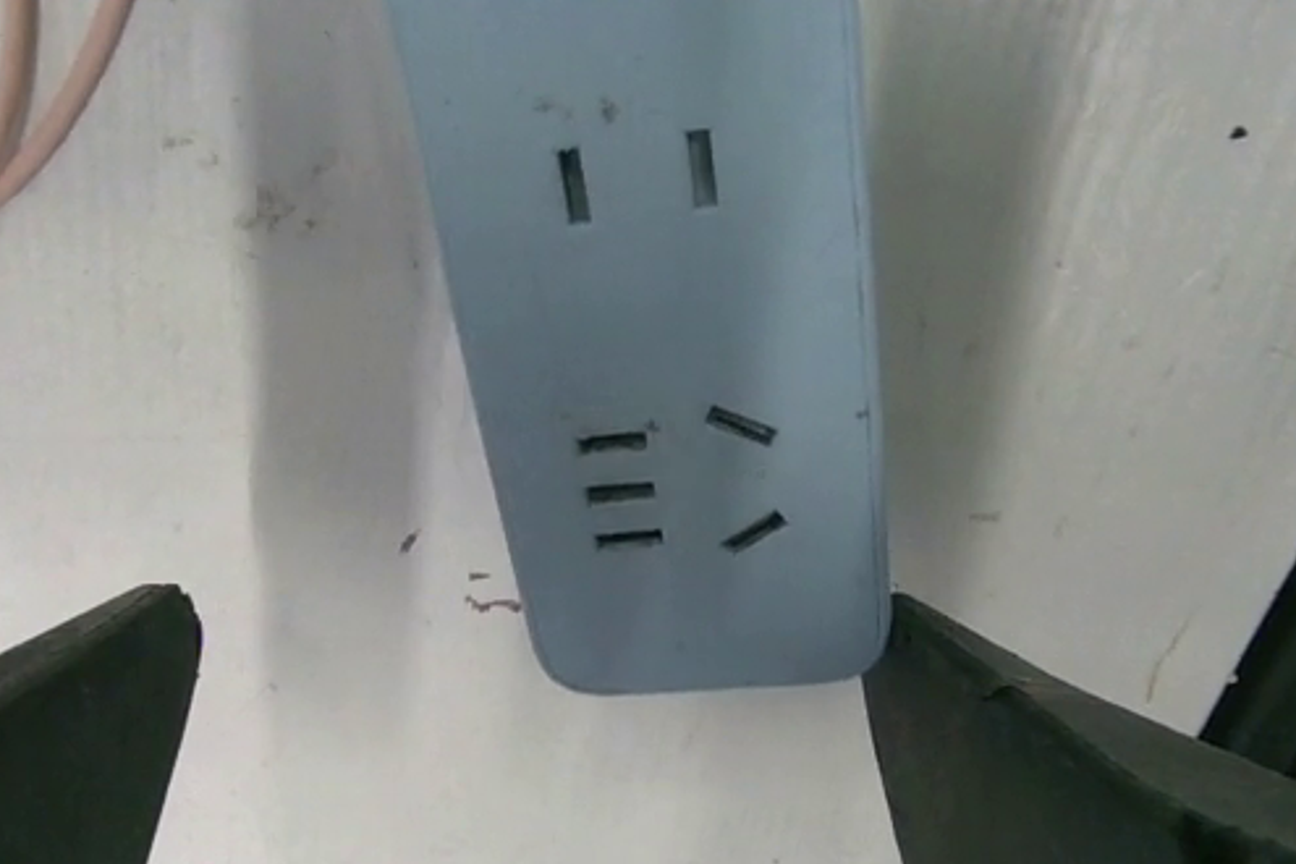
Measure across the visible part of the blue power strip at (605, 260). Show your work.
True span ≈ 4.3 cm
Edge pixels: (446, 270), (870, 246)
Apparent span = sqrt((870 - 446)^2 + (270 - 246)^2) = 425 px
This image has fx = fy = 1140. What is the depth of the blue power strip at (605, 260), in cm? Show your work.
Depth = focal length * true span / apparent span = 1140 * 4.3 / 425 = 11.5 cm
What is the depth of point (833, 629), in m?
0.134
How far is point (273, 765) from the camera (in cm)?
19.7
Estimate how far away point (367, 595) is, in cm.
17.6
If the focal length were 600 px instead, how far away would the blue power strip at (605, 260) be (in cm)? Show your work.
Depth = focal length * true span / apparent span = 600 * 4.3 / 425 = 6.1 cm
